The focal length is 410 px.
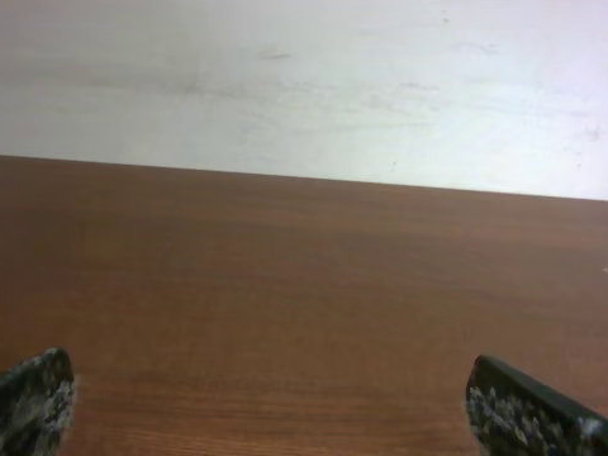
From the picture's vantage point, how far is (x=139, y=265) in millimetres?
405

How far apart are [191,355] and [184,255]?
0.138 meters

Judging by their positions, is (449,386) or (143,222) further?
(143,222)

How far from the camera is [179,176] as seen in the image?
0.596m

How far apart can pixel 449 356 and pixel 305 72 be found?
15.67 inches

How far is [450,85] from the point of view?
0.563 meters

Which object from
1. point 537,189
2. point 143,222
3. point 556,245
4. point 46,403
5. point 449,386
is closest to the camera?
point 46,403

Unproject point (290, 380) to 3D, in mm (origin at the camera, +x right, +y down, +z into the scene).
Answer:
(-10, 112, 302)

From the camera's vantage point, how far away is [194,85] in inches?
22.25

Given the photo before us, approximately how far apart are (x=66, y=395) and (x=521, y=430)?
3.73 inches

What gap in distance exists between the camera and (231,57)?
21.54 inches

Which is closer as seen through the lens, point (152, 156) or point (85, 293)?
point (85, 293)

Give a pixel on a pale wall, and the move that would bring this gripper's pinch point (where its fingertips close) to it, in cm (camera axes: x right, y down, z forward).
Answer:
(291, 76), offset (-1.0, -23.9, 46.4)

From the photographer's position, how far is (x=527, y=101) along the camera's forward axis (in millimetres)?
573

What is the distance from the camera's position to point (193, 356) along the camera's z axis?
0.311m

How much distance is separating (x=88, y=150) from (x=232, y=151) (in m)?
0.226

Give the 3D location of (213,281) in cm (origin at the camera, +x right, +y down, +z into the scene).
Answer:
(-8.8, 5.2, 39.2)

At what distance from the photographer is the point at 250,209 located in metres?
0.524
